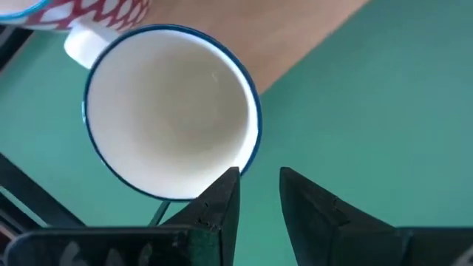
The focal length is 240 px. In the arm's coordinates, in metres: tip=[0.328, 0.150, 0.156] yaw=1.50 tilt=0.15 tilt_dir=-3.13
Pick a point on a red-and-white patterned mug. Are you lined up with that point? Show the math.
Red-and-white patterned mug: at (49, 15)
Where the gripper would land: (250, 124)
Error right in the image ~ -0.095 m
Error up in the image ~ 0.073 m
Image right, in the arm's axes = (cos(yaw), sin(yaw)) = (cos(1.50), sin(1.50)) = (0.071, 0.997)
Image up, in the arm's axes = (-sin(yaw), cos(yaw)) = (-0.997, 0.071)
Move = error right * image right + error up * image up = -0.095 * (0.071, 0.997) + 0.073 * (-0.997, 0.071) = (-0.080, -0.090) m
Goal = tip + move = (0.328, 0.150) + (-0.080, -0.090) = (0.248, 0.060) m
Length of the move = sqrt((-0.080)**2 + (-0.090)**2) = 0.120 m
Lined up (within 0.02 m)? 0.120 >= 0.02, so no
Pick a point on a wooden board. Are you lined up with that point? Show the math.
Wooden board: at (270, 29)
Where the gripper would land: (250, 124)
Error right in the image ~ 0.014 m
Error up in the image ~ 0.085 m
Image right, in the arm's axes = (cos(yaw), sin(yaw)) = (cos(1.50), sin(1.50)) = (0.071, 0.997)
Image up, in the arm's axes = (-sin(yaw), cos(yaw)) = (-0.997, 0.071)
Move = error right * image right + error up * image up = 0.014 * (0.071, 0.997) + 0.085 * (-0.997, 0.071) = (-0.084, 0.020) m
Goal = tip + move = (0.328, 0.150) + (-0.084, 0.020) = (0.244, 0.170) m
Length of the move = sqrt((-0.084)**2 + 0.020**2) = 0.086 m
Lined up (within 0.02 m)? 0.086 >= 0.02, so no
